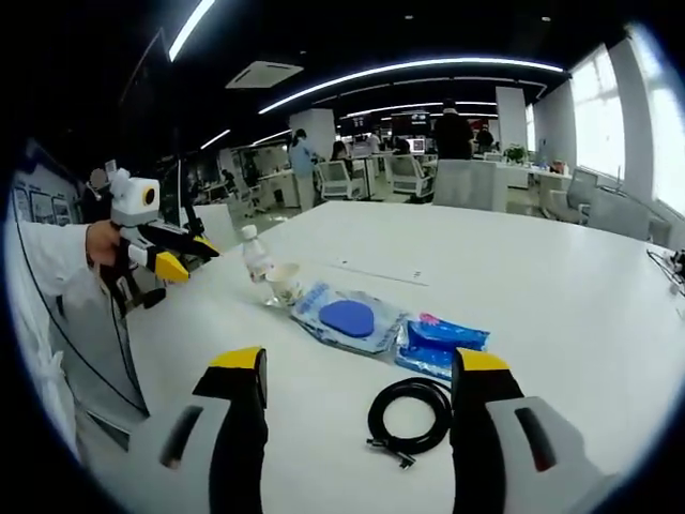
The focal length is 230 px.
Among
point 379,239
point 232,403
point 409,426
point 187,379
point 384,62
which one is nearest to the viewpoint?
point 232,403

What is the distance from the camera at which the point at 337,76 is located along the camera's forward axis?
3322mm

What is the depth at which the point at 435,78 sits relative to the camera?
3789mm

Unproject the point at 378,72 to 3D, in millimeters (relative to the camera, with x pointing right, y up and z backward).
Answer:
(435, 3223, -3167)

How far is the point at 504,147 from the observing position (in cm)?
415.0

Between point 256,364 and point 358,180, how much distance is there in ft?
11.211

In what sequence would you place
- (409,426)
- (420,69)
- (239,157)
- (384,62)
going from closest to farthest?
(409,426)
(384,62)
(420,69)
(239,157)

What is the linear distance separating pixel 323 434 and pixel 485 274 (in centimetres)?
46.2

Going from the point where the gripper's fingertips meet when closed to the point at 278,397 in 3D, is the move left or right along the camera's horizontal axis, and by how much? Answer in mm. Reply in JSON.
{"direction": "left", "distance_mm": 120}

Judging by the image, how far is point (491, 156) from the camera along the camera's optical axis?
3.291 m

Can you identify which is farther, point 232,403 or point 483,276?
point 483,276

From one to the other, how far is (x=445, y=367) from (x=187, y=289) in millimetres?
719

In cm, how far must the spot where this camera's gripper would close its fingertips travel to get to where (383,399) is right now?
18.2

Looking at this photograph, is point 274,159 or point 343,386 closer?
point 343,386

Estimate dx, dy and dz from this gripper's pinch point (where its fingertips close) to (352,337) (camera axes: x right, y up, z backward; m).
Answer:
(-0.014, -0.092, -0.230)

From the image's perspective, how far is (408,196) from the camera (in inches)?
125.30

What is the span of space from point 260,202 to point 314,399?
5.058m

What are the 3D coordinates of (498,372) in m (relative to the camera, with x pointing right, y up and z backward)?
(0.063, -0.054, -0.074)

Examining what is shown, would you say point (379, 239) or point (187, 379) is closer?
point (187, 379)

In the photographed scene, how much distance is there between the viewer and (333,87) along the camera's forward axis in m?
4.389

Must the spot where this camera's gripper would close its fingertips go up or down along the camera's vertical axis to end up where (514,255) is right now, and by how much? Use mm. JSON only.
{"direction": "up", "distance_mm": 39}

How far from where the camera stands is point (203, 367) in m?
0.302

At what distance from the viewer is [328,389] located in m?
0.274

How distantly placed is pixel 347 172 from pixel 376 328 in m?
2.883

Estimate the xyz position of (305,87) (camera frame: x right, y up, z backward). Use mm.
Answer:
(-1006, 3343, -3706)

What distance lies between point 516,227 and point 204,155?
621.9 centimetres

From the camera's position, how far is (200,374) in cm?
28.7
